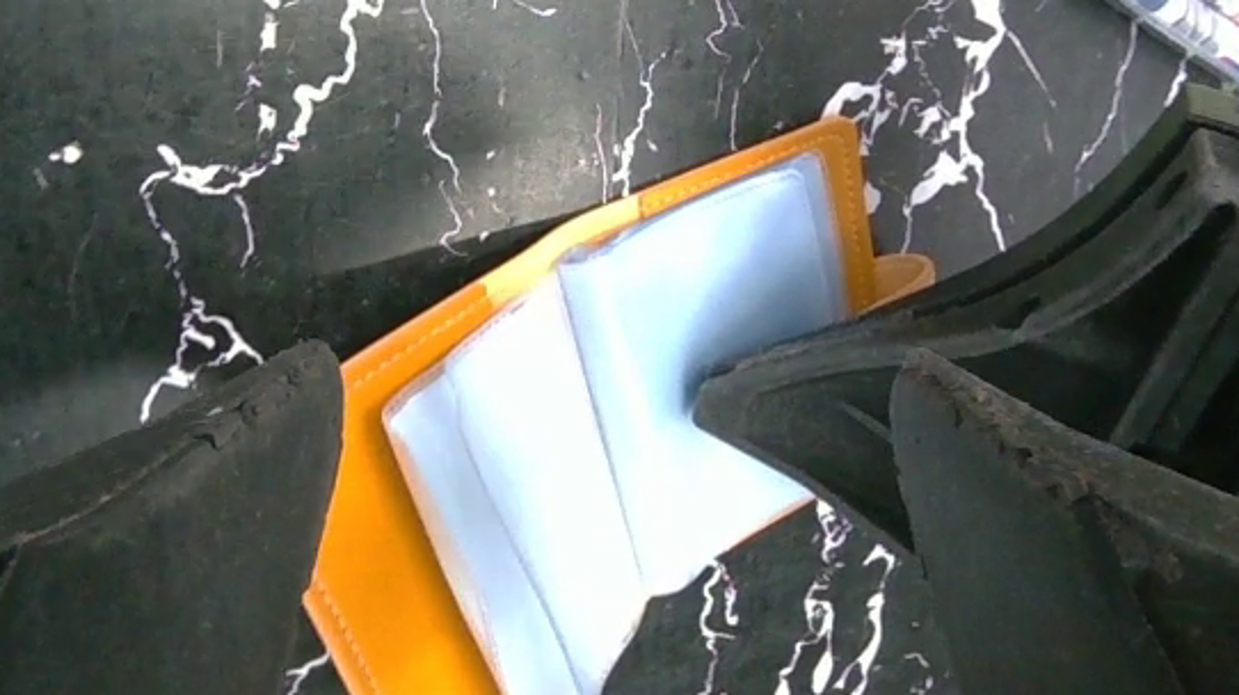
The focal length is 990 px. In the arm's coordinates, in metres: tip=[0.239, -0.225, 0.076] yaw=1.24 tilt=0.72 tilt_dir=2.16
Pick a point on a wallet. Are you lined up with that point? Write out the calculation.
Wallet: pixel (636, 296)
Going straight down, the gripper lands at: (474, 246)
Error right in the image ≈ 0.034 m
Error up in the image ≈ -0.015 m
Image right, in the arm's axes = (cos(yaw), sin(yaw)) = (cos(1.24), sin(1.24)) = (0.325, 0.946)
Image up, in the arm's axes = (-sin(yaw), cos(yaw)) = (-0.946, 0.325)
Move = error right * image right + error up * image up = 0.034 * (0.325, 0.946) + (-0.015) * (-0.946, 0.325) = (0.025, 0.027) m
Target = tip + move = (0.239, -0.225) + (0.025, 0.027) = (0.264, -0.198) m
Length of the move = sqrt(0.025^2 + 0.027^2) = 0.037 m
Lined up (within 0.02 m)? 0.037 >= 0.02, so no
